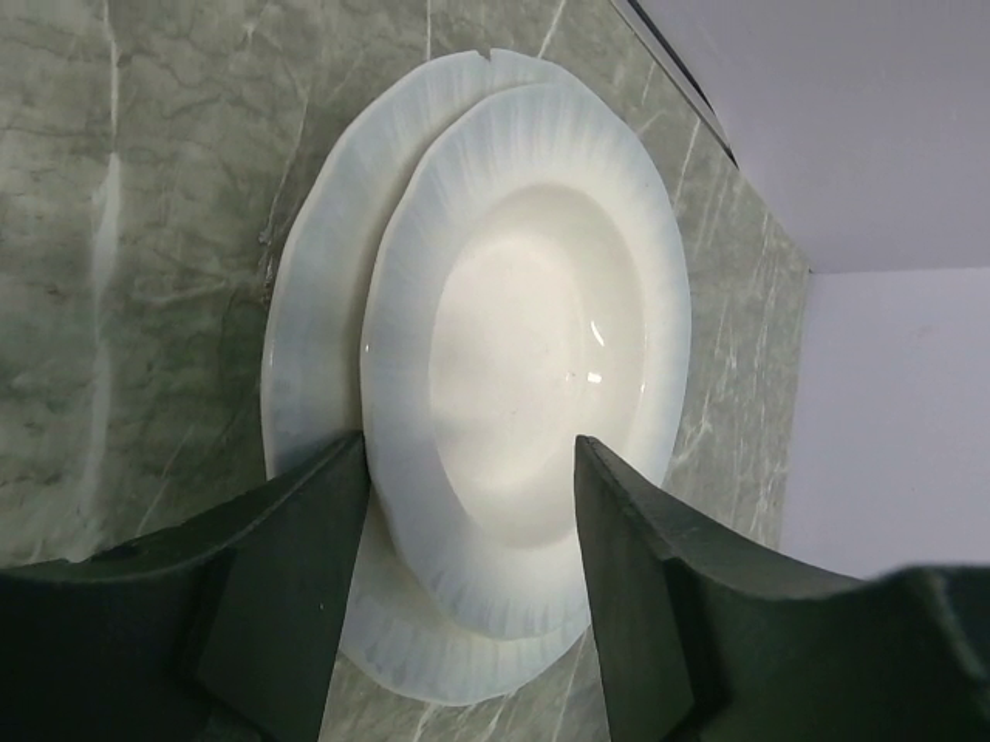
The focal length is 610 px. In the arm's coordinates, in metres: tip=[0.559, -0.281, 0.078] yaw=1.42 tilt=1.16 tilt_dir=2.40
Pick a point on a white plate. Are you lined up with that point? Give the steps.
White plate: at (528, 313)
Where the gripper would land if it went straight down: (419, 440)
Error right in the image ≈ 0.071 m
Error up in the image ≈ 0.039 m
Image right, in the arm's axes = (cos(yaw), sin(yaw)) = (cos(1.42), sin(1.42)) = (0.150, 0.989)
Image up, in the arm's axes = (-sin(yaw), cos(yaw)) = (-0.989, 0.150)
Move = error right × image right + error up × image up = 0.071 × (0.150, 0.989) + 0.039 × (-0.989, 0.150) = (-0.028, 0.076) m
Goal = tip + move = (0.559, -0.281) + (-0.028, 0.076) = (0.531, -0.205) m
Distance to move = √((-0.028)² + 0.076²) = 0.081 m
Lined up (within 0.02 m)? 0.081 ≥ 0.02, so no
